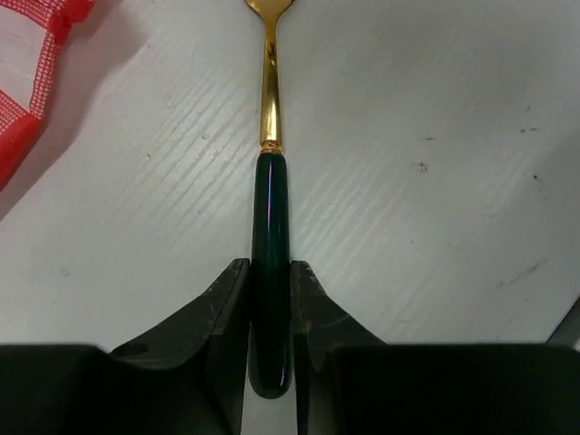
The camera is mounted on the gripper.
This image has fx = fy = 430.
[INFO] depth at point 535,224: 0.154 m
[INFO] point 336,65 ↔ point 92,309 distance: 0.125 m
[INFO] point 162,30 depth value: 0.160 m
[INFO] point 207,87 distance from point 535,224: 0.130 m
[INFO] point 336,65 camera distance: 0.159 m
[INFO] measured depth of point 378,308: 0.153 m
[INFO] point 207,87 z distance from camera: 0.159 m
